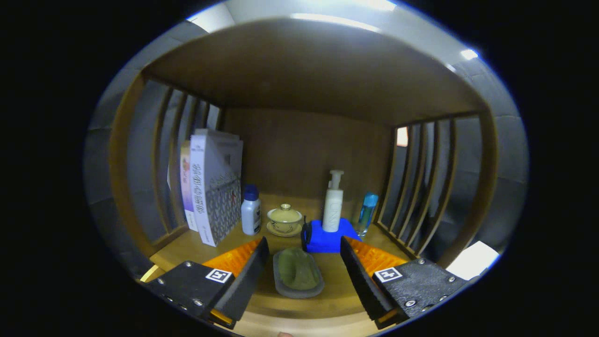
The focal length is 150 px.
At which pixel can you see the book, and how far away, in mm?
(200, 187), 212 mm

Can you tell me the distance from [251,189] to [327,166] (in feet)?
0.717

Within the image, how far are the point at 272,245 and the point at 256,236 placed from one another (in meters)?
0.049

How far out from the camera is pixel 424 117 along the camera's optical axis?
234mm

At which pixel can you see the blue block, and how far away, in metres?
(328, 238), 0.319 metres

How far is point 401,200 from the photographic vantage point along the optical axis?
333 mm

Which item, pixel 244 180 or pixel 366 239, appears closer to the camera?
pixel 366 239

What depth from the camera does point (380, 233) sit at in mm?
369

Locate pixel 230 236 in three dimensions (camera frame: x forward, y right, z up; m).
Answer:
(0.294, -0.167, -0.162)

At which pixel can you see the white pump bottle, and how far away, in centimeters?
(333, 206), 34.8 centimeters

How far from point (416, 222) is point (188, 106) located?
567mm

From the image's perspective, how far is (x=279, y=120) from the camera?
396 mm

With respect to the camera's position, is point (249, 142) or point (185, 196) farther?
point (249, 142)

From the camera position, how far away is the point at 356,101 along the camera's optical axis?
26.3 centimetres

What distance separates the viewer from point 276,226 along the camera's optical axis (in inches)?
12.72

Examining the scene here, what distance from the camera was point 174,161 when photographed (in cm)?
21.9

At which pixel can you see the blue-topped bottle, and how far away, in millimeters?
[366,212], 343 millimeters

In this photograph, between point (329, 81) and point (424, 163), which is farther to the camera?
point (424, 163)

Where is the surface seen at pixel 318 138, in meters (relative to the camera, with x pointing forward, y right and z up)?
(0.407, 0.041, 0.114)

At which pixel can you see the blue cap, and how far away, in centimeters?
(251,193), 30.4 centimeters

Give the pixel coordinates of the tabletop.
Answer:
[262,304]

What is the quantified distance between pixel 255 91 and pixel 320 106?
156 mm

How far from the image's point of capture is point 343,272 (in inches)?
8.66
